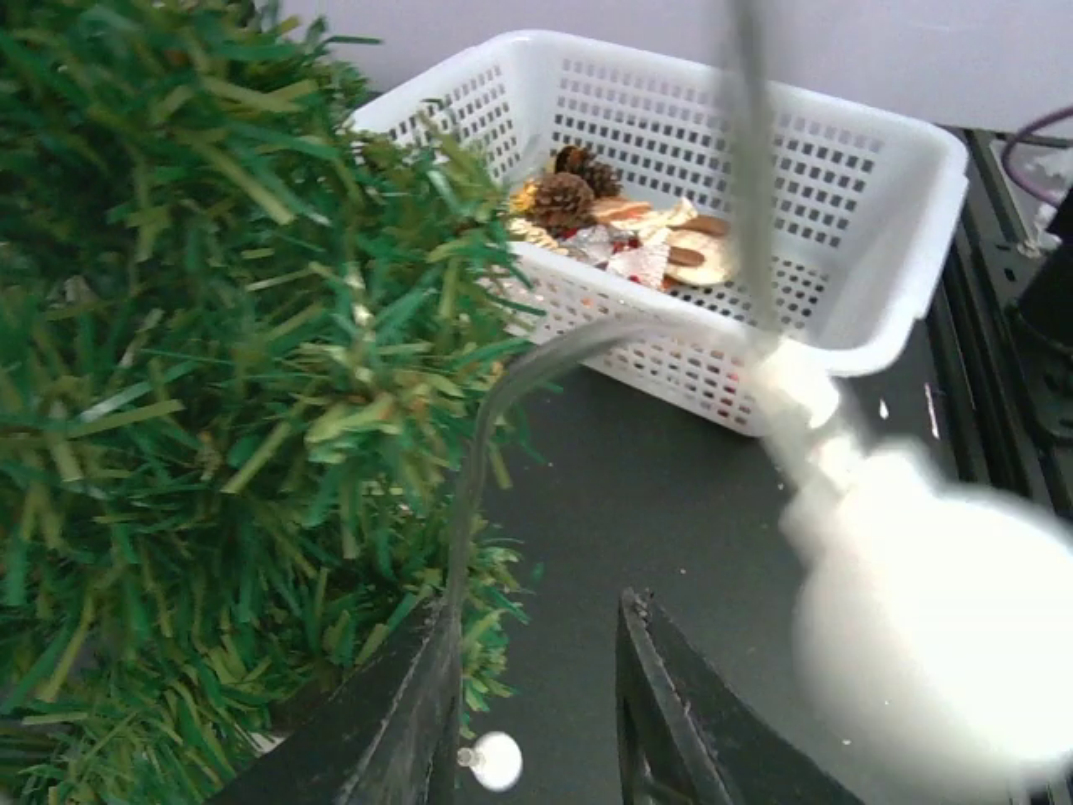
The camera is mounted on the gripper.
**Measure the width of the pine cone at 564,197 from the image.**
43 mm.

